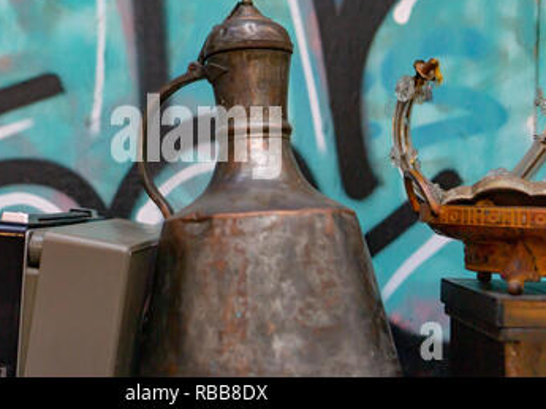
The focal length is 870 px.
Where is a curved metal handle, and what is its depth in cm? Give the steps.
Pixel: (143, 145)
Endpoints: (147, 194), (192, 62)
Span in the image = √((192 − 147)² + (194 − 62)²) = 139 px
Physical span ≈ 16.3 cm
Distance from the camera = focal length × physical span / span in the image = 870 × 16.3 / 139 = 102.0 cm
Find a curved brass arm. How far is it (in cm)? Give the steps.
Pixel: (404, 135)
Endpoints: (415, 62), (417, 211)
Span in the image = √((417 − 415)² + (211 − 62)²) = 149 px
Physical span ≈ 17.4 cm
Distance from the camera = focal length × physical span / span in the image = 870 × 17.4 / 149 = 101.6 cm
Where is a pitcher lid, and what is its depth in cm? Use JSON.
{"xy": [246, 24], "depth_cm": 97.7}
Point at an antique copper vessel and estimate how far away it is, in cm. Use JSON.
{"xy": [260, 240], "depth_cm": 89.5}
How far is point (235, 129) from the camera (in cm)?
97.7
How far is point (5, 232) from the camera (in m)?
0.90
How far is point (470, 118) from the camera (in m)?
1.27
